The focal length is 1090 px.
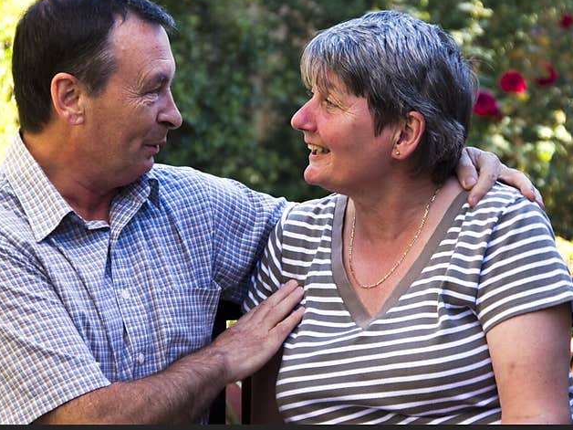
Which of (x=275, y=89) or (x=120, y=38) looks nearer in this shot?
(x=120, y=38)

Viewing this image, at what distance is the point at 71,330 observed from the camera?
2178 mm

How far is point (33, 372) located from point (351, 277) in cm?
71

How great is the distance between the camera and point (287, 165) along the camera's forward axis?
5827 millimetres

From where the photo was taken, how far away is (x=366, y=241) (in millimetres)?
2445

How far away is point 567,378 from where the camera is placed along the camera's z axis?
6.95 feet

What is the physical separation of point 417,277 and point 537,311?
28 cm

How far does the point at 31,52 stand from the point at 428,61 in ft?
2.84

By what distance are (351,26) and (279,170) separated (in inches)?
138

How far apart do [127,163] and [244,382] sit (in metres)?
0.61

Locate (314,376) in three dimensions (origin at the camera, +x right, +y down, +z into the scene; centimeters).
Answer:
(6, 34, 231)

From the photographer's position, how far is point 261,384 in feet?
8.25

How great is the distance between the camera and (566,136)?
19.2ft

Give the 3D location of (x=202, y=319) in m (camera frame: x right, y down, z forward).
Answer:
(-0.19, 0.23, 2.47)

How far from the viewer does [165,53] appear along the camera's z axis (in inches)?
97.0

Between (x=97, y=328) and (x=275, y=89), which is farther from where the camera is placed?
(x=275, y=89)

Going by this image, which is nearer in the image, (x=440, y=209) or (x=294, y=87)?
(x=440, y=209)

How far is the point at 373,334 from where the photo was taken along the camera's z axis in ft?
7.45

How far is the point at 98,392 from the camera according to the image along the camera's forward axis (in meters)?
2.13

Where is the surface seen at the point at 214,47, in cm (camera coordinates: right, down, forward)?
(-37, -86, 560)

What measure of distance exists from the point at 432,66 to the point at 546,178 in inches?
148
